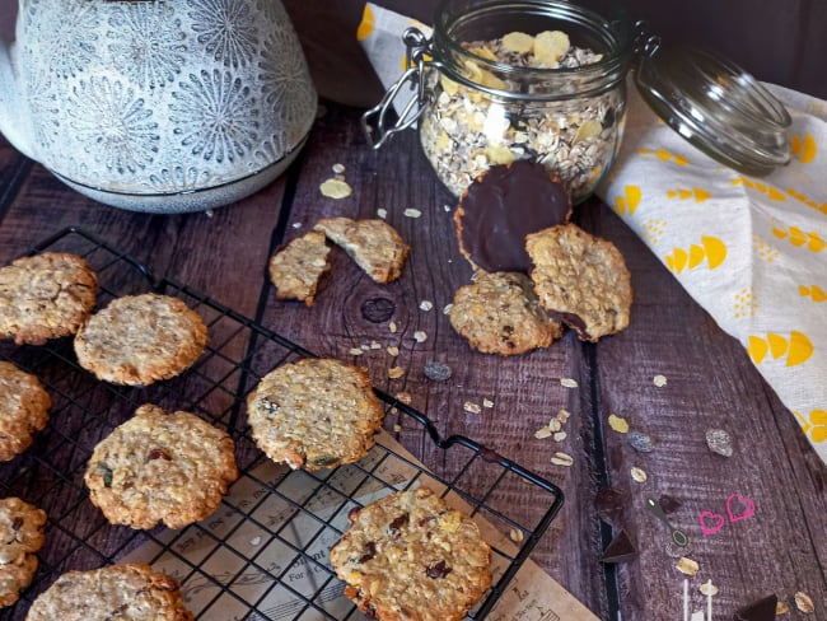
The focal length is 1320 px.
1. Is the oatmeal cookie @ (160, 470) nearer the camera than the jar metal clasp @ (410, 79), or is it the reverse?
The oatmeal cookie.
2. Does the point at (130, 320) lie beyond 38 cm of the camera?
Yes.
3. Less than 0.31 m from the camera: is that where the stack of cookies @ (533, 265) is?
No.
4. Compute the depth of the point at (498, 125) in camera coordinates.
69.4 cm.
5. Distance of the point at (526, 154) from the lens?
70.2 cm.
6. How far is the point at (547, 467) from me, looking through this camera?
62.7 cm.
